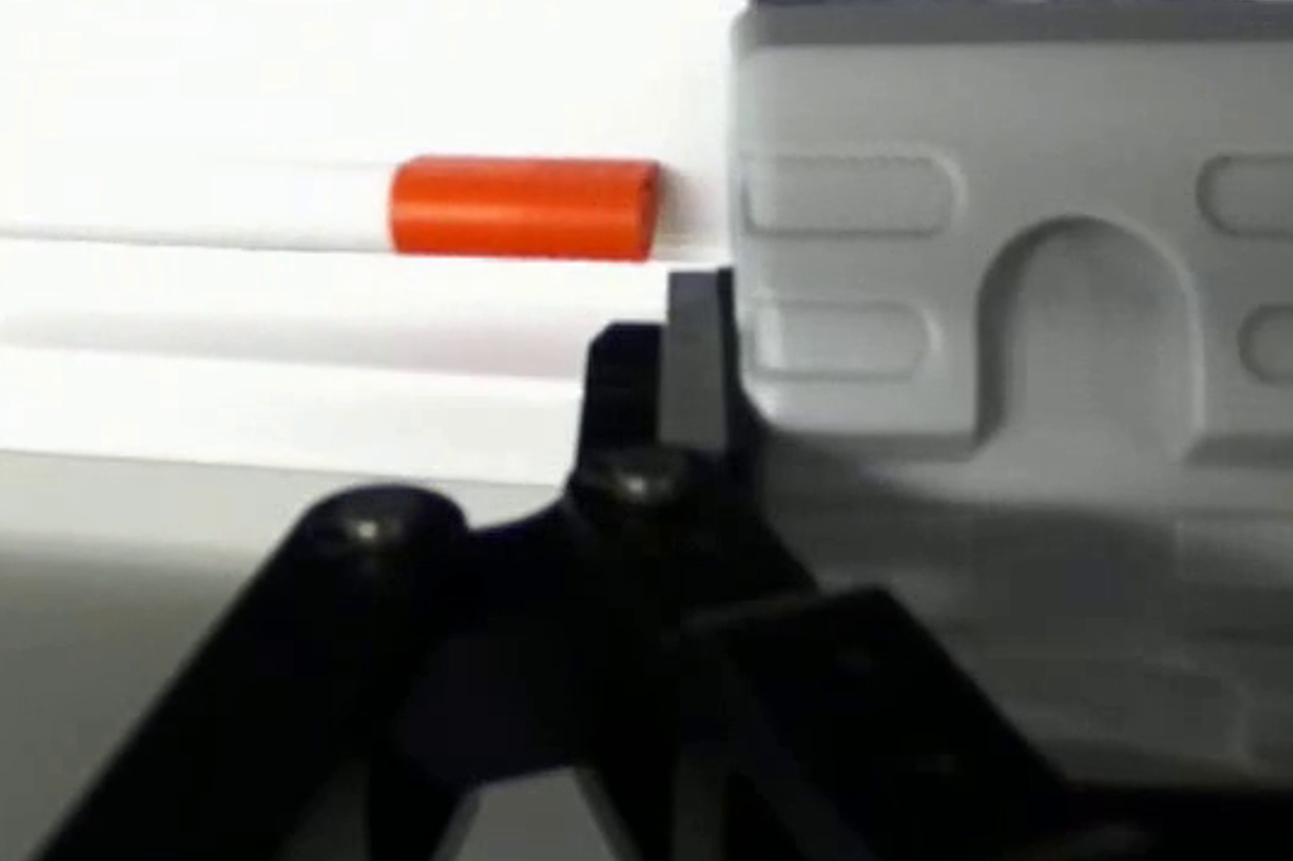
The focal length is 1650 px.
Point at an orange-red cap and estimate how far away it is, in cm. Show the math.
Position in the image: (522, 206)
Edge pixels: (386, 204), (661, 211)
Size in the image = sqrt((661 - 386)^2 + (211 - 204)^2) = 275 px
Actual size: about 4.5 cm
Distance = focal length * actual size / size in the image = 1650 * 4.5 / 275 = 27.0 cm
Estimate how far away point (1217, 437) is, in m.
0.15
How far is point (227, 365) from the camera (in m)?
0.29
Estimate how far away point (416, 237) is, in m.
0.27
